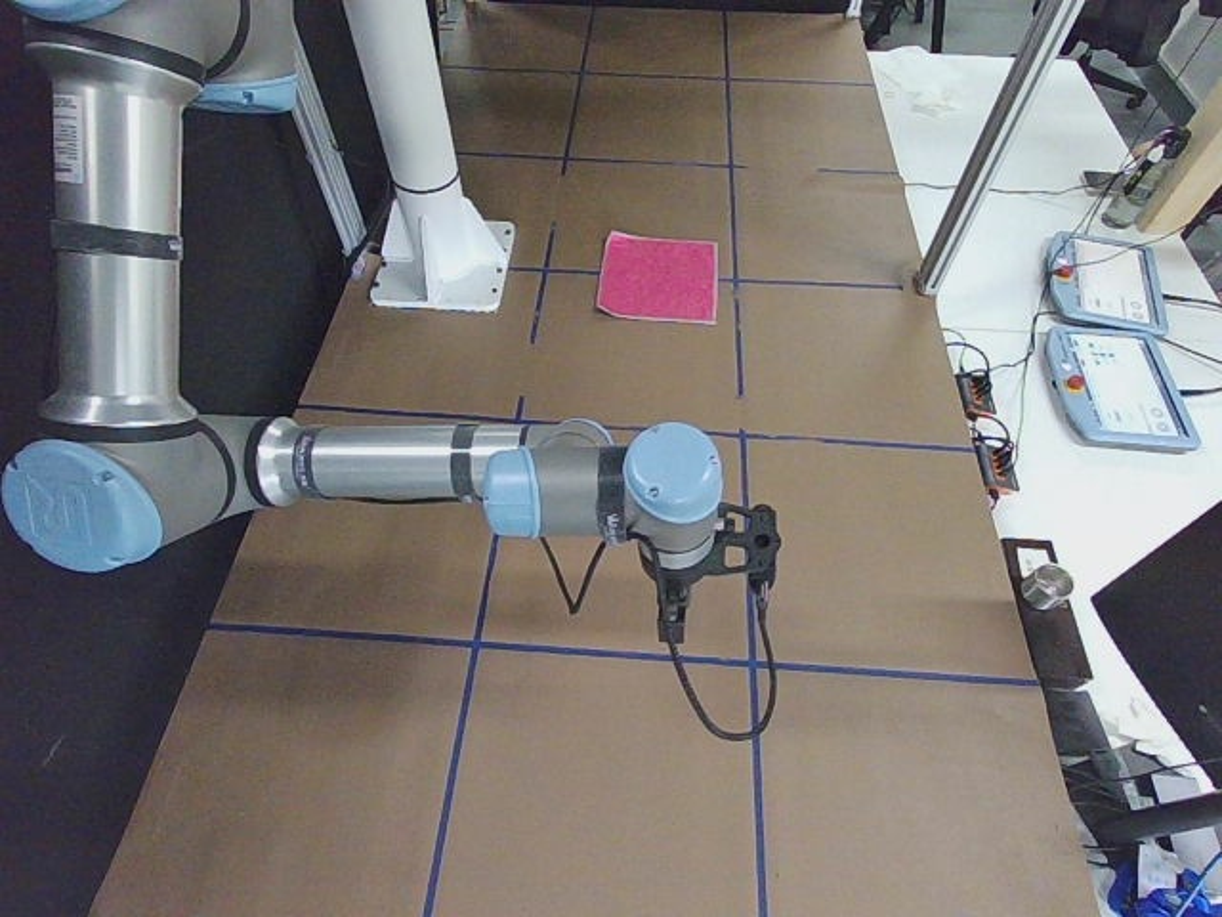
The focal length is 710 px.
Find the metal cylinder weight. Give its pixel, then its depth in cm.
(1045, 587), 108.1 cm
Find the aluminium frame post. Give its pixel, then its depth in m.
(1043, 29), 1.025 m
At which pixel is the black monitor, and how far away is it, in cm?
(1163, 614), 88.5 cm
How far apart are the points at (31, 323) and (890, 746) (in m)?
1.152
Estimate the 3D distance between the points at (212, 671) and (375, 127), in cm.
90.0
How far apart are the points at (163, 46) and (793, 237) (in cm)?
127.3
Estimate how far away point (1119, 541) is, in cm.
122.5
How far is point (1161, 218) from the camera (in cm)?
169.3
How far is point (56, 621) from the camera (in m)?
0.857
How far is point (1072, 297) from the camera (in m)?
1.532
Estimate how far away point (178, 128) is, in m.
0.560
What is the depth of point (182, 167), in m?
0.577
